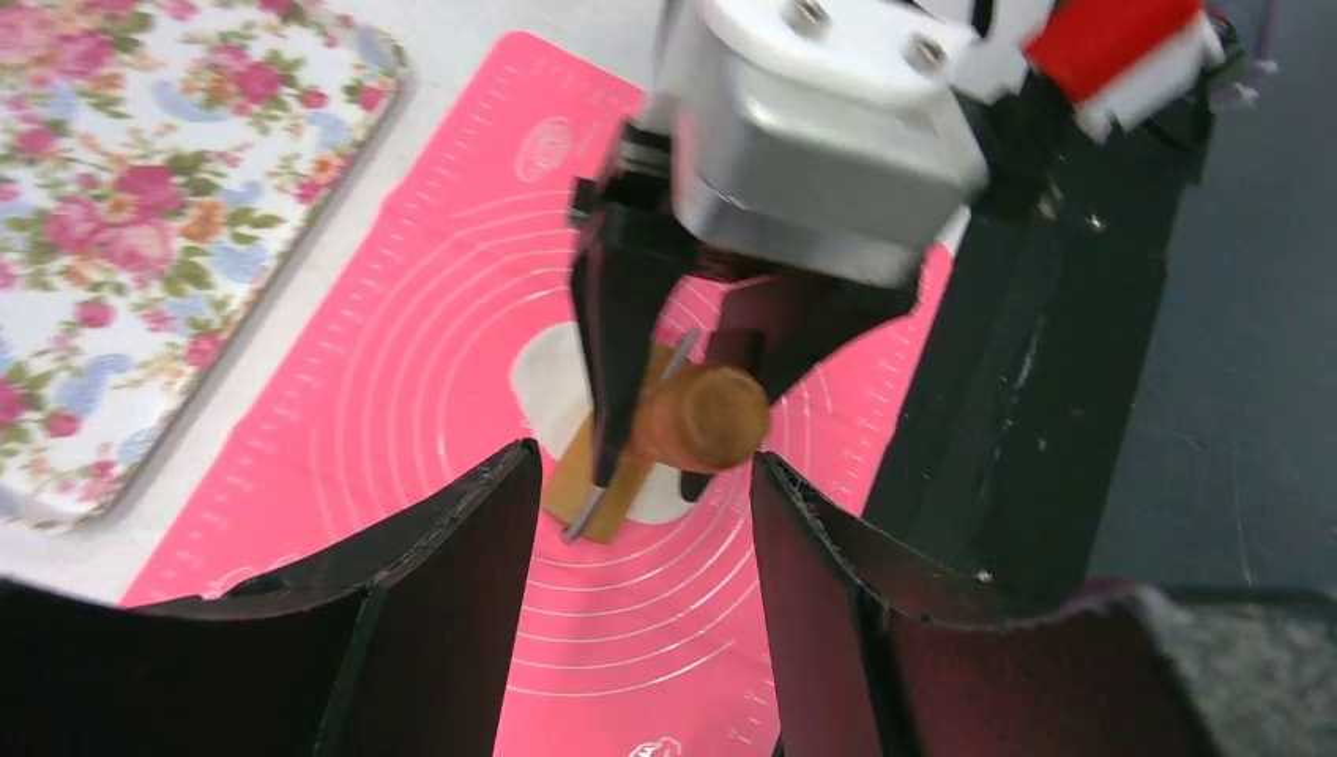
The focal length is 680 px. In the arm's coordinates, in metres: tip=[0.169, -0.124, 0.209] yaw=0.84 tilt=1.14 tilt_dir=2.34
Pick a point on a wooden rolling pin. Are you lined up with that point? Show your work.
Wooden rolling pin: pixel (703, 413)
Going straight down, the gripper lands at: (591, 518)
Offset right in the image: about 0.017 m
Offset up in the image: about 0.014 m
Image right, in the arm's axes = (cos(yaw), sin(yaw)) = (cos(0.84), sin(0.84)) = (0.667, 0.745)
Image up, in the arm's axes = (-sin(yaw), cos(yaw)) = (-0.745, 0.667)
Move = offset right * image right + offset up * image up = 0.017 * (0.667, 0.745) + 0.014 * (-0.745, 0.667) = (0.001, 0.022) m
Target = tip + move = (0.169, -0.124) + (0.001, 0.022) = (0.170, -0.102) m
Length of the move = sqrt(0.001^2 + 0.022^2) = 0.022 m
Lined up (within 0.02 m)? 0.022 >= 0.02, so no
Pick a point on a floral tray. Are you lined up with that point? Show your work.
Floral tray: pixel (193, 109)
Going straight down, the gripper lands at: (591, 518)
Offset right in the image: about -0.220 m
Offset up in the image: about 0.208 m
Image right, in the arm's axes = (cos(yaw), sin(yaw)) = (cos(0.84), sin(0.84)) = (0.667, 0.745)
Image up, in the arm's axes = (-sin(yaw), cos(yaw)) = (-0.745, 0.667)
Move = offset right * image right + offset up * image up = -0.220 * (0.667, 0.745) + 0.208 * (-0.745, 0.667) = (-0.302, -0.025) m
Target = tip + move = (0.169, -0.124) + (-0.302, -0.025) = (-0.133, -0.149) m
Length of the move = sqrt((-0.302)^2 + (-0.025)^2) = 0.303 m
Lined up (within 0.02 m)? 0.303 >= 0.02, so no
